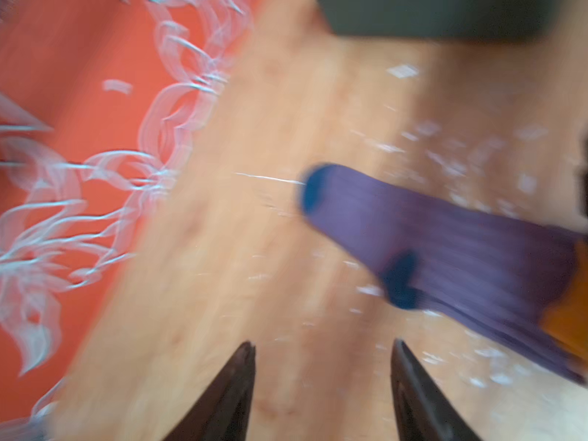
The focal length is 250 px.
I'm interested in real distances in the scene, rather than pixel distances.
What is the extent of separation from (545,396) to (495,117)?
218 millimetres

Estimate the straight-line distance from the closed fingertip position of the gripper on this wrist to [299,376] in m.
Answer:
0.20

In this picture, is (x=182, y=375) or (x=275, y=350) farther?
(x=182, y=375)

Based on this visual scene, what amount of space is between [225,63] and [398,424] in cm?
64.9

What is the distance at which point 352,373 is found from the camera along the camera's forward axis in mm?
234

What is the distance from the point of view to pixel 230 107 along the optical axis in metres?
0.50

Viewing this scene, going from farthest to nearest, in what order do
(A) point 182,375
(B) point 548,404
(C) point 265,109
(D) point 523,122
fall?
(C) point 265,109, (A) point 182,375, (D) point 523,122, (B) point 548,404

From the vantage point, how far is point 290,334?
11.17 inches

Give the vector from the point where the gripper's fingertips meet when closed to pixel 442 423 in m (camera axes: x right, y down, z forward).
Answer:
(0.027, -0.002, -0.038)

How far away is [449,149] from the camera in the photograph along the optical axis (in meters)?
0.24

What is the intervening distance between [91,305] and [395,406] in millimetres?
649

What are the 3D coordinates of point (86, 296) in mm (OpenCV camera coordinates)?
(-408, 139, 541)

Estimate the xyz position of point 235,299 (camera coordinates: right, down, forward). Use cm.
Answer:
(-7.7, 9.9, 34.6)

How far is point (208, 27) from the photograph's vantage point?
0.54 m

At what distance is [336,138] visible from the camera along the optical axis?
1.063 ft

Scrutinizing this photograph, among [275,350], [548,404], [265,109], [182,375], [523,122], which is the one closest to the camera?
[548,404]

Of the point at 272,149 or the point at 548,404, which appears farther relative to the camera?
the point at 272,149

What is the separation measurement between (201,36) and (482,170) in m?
0.58

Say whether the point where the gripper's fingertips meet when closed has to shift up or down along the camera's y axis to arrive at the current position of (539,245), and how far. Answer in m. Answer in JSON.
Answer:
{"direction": "up", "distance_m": 0.030}

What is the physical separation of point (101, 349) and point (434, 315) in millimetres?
572

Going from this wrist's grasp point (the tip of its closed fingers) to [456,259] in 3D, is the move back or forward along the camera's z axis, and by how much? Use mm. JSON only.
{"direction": "forward", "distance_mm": 105}

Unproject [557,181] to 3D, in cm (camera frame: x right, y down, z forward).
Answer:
(21.6, -3.0, 18.0)

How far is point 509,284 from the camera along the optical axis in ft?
0.58

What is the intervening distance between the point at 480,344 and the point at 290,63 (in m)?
0.45

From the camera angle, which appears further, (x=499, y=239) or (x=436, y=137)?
(x=436, y=137)

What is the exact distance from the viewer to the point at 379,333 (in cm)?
23.0

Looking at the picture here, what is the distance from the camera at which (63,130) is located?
1.462 ft
